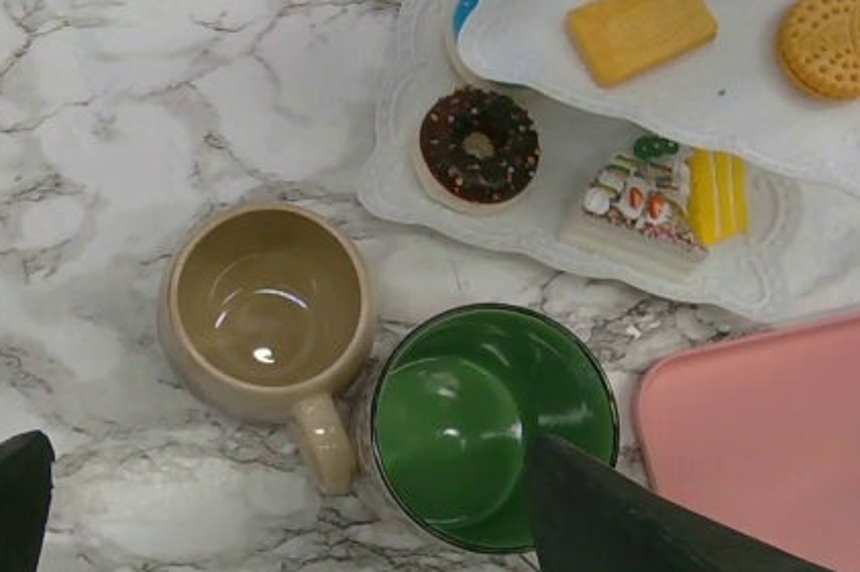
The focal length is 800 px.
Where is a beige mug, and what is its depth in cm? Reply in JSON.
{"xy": [267, 302], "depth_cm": 41.4}
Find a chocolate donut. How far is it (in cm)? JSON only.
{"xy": [475, 137], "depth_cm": 43.3}
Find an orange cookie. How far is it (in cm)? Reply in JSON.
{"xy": [838, 37], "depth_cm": 32.9}
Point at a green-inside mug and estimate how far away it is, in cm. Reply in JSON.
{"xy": [486, 377], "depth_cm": 38.0}
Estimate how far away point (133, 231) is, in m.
0.433
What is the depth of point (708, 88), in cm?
33.4
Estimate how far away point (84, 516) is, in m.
0.405
